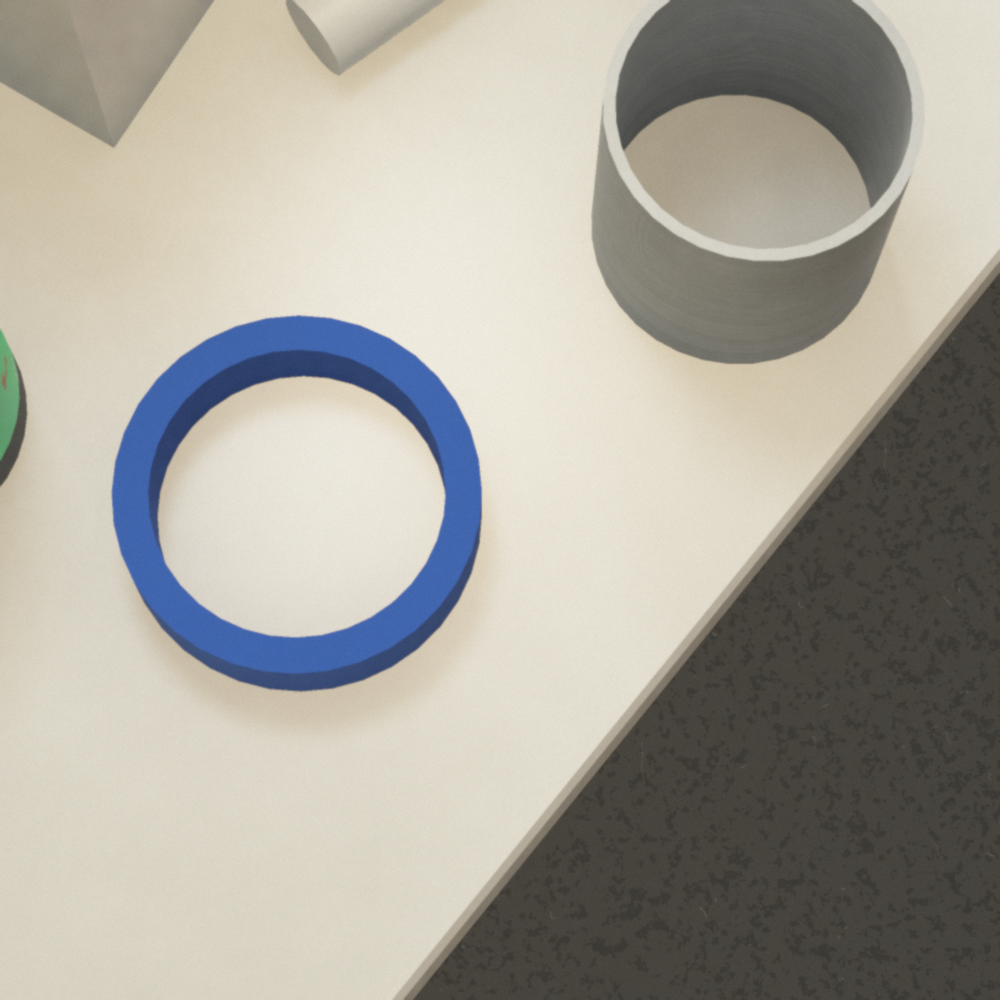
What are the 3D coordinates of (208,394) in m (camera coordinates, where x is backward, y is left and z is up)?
(-0.790, 0.076, 0.028)

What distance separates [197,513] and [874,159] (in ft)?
0.660

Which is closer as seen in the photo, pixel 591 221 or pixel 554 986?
pixel 591 221

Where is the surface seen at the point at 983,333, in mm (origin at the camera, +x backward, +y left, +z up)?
(-1533, -246, 85)

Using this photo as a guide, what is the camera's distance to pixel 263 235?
81.4cm

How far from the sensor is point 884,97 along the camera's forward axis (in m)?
0.764

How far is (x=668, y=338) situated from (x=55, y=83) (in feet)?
0.575

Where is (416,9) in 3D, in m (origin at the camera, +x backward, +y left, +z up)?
(-0.813, 0.023, 0.132)

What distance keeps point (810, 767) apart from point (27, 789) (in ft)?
2.474

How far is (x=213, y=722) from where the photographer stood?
30.74 inches

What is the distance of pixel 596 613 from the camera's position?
78.8cm

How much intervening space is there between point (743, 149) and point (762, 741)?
699 mm

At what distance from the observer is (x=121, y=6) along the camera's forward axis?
2.508 ft

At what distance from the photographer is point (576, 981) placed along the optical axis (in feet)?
4.757

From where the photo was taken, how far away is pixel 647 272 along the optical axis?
765mm

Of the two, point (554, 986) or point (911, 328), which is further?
point (554, 986)

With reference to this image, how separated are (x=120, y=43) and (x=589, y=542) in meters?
0.178

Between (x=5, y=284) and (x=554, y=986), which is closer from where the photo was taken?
(x=5, y=284)

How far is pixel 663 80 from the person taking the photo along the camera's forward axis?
794 millimetres

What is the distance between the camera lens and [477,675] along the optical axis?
78.4 centimetres

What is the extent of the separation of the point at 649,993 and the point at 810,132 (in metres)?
0.715
